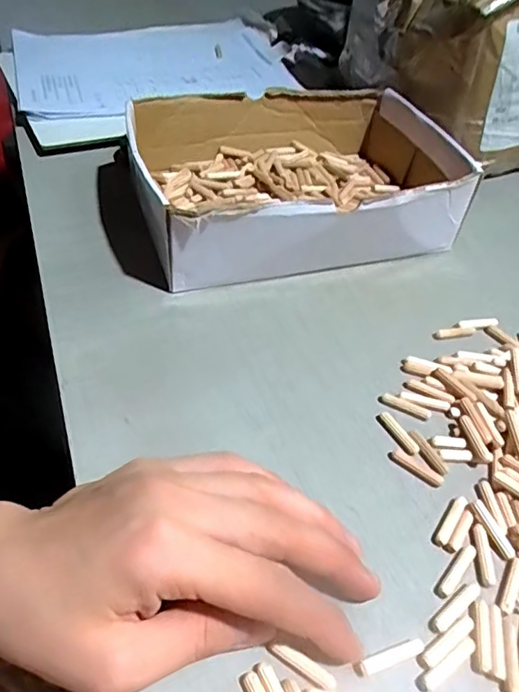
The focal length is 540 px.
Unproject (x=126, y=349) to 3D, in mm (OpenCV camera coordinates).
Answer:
(-81, 2, 331)

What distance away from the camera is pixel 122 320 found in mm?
351

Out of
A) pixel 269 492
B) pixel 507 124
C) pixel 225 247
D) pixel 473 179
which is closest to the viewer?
pixel 269 492

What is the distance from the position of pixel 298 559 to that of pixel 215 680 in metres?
0.057

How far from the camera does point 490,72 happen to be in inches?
17.47

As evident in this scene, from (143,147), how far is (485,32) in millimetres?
282

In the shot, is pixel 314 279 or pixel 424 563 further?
pixel 314 279

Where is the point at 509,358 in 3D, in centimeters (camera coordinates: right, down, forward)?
(15.5, 0.8, 33.7)

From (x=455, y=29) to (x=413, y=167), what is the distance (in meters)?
0.104

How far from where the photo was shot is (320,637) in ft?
0.675

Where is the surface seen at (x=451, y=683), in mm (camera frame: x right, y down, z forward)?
(79, 139, 223)

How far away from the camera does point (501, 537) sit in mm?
266

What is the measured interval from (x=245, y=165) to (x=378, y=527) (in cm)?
31.1

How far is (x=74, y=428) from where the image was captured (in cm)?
28.9

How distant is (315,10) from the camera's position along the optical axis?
2.179 ft

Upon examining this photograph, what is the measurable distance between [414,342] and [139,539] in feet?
0.761

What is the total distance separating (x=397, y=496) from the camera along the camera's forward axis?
0.926 feet

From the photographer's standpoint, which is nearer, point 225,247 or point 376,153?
point 225,247

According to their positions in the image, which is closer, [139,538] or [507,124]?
[139,538]

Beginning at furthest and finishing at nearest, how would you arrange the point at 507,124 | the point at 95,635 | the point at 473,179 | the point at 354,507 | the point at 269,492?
the point at 507,124
the point at 473,179
the point at 354,507
the point at 269,492
the point at 95,635

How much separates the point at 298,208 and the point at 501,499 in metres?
0.201

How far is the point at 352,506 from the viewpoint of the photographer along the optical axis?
0.902 ft

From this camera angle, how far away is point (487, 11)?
407 mm
